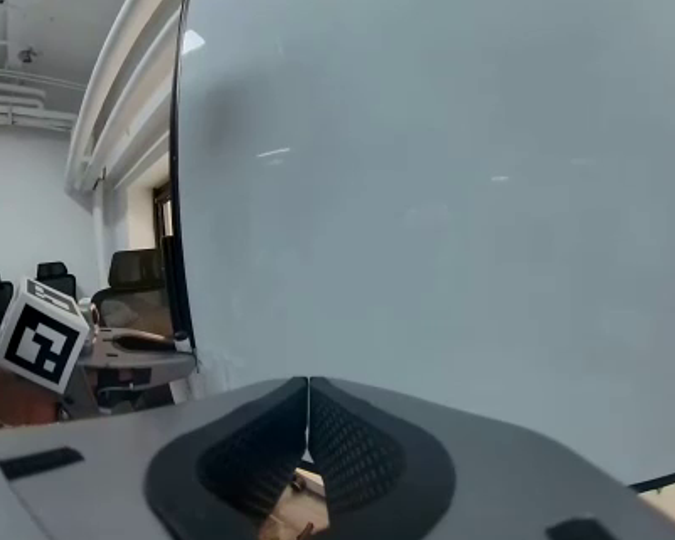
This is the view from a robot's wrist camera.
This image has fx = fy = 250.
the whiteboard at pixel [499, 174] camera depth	17.8 cm.
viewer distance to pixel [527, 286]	18.1 cm.
